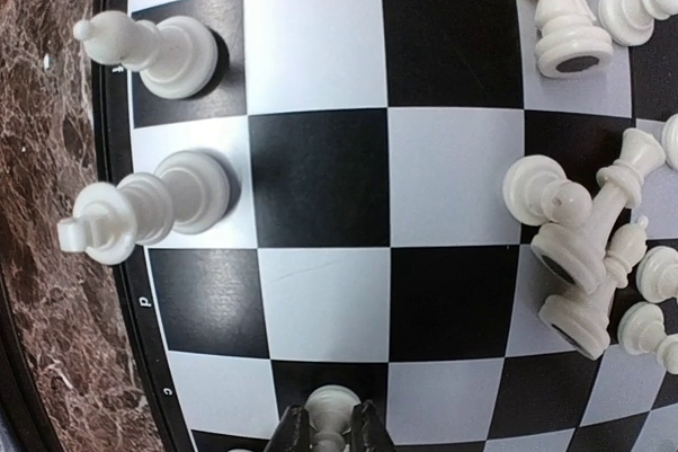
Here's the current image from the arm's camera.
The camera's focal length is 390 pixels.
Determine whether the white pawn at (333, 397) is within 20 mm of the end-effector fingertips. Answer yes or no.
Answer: Yes.
